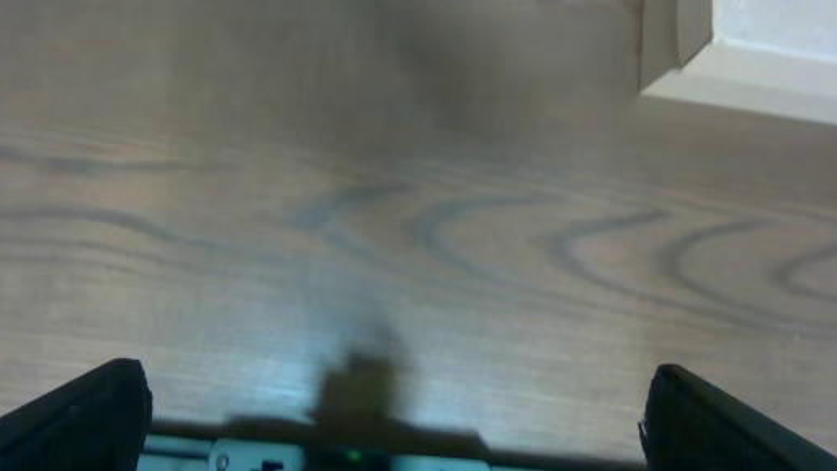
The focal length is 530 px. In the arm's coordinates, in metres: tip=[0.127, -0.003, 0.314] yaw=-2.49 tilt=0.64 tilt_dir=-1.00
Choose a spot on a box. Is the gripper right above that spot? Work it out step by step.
Box: pixel (777, 7)
Where the gripper would land: (365, 323)
Offset right in the image ≈ 0.280 m
Offset up in the image ≈ 0.218 m
Image right, in the arm's axes = (cos(yaw), sin(yaw)) = (cos(-2.49), sin(-2.49)) = (-0.795, -0.606)
Image up, in the arm's axes = (-sin(yaw), cos(yaw)) = (0.606, -0.795)
Move = offset right × image right + offset up × image up = 0.280 × (-0.795, -0.606) + 0.218 × (0.606, -0.795) = (-0.090, -0.343) m
Goal = tip + move = (0.127, -0.003) + (-0.090, -0.343) = (0.037, -0.346) m
Length of the move = √((-0.090)² + (-0.343)²) = 0.355 m
Lined up (within 0.02 m)? 0.355 ≥ 0.02, so no
